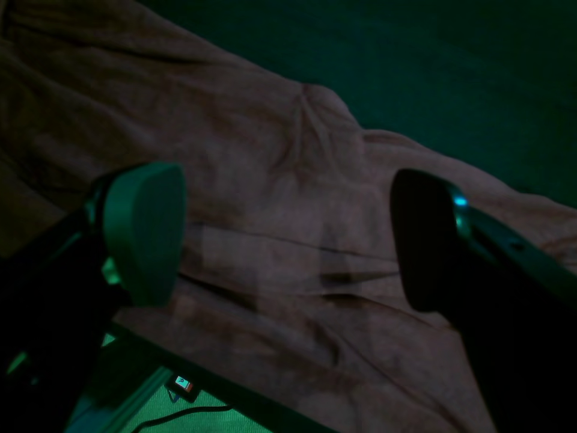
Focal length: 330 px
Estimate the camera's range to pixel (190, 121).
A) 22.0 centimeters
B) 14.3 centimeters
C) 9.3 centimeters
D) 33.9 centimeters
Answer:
A) 22.0 centimeters
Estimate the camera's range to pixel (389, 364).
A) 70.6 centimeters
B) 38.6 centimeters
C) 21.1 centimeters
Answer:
C) 21.1 centimeters
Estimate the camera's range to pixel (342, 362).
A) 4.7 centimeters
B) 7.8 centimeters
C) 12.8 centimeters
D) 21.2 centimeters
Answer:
D) 21.2 centimeters
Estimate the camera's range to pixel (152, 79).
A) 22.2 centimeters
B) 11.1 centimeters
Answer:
A) 22.2 centimeters
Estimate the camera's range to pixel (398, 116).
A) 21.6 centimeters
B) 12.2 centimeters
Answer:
A) 21.6 centimeters
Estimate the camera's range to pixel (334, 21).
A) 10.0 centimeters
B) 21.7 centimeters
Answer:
B) 21.7 centimeters
